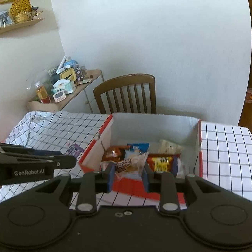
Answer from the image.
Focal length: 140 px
What's the range from the camera to the tissue pack located at 64,85 (cm)?

91.6

How big is the depth gap between the point at 231,109 and the bottle located at 41,94 (cm)?

24.2

What's the camera depth reading for the small timer located at 58,97 (cm)?

86.6

Which is at a greater distance from the camera, the point at 175,200 or the side shelf located at 73,91?

side shelf located at 73,91

